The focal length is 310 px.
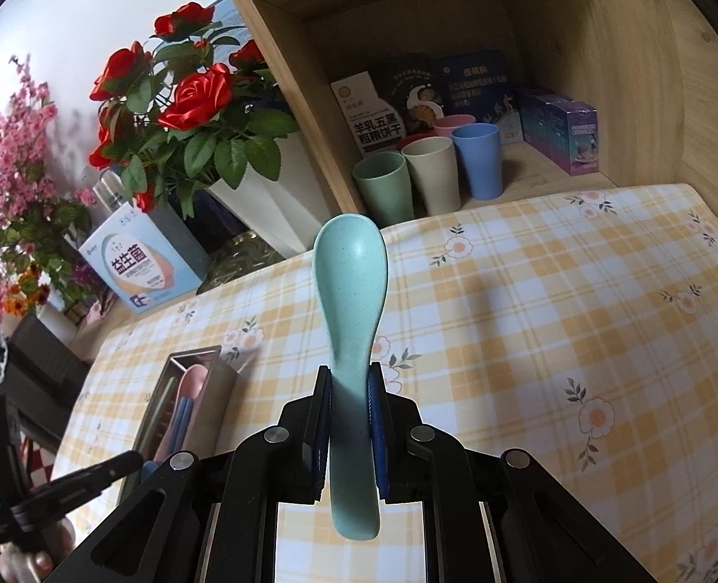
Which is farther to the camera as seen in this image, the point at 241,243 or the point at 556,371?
the point at 241,243

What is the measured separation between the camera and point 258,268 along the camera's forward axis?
1.699ft

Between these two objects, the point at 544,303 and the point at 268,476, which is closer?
the point at 268,476

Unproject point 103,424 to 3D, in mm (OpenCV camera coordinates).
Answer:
(-417, 213, 334)

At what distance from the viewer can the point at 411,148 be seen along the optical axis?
1.293ft

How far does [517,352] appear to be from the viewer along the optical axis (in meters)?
0.216

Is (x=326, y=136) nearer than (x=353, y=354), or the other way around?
(x=353, y=354)

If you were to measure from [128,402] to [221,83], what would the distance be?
17.61 inches

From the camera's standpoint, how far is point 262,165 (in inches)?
9.90

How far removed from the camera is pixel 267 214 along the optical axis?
367 mm

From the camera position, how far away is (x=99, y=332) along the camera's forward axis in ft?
2.304

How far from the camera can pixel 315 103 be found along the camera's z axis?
0.296 meters

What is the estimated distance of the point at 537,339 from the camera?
0.216 metres

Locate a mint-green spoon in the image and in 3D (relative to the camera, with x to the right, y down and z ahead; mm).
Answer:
(350, 282), at (-4, -4, 144)

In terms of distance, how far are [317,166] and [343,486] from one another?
1.146 feet

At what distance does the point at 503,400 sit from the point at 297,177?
0.318m

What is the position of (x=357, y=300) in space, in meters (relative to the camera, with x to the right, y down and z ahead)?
(-0.001, 0.004, 0.139)

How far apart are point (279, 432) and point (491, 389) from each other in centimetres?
17.9
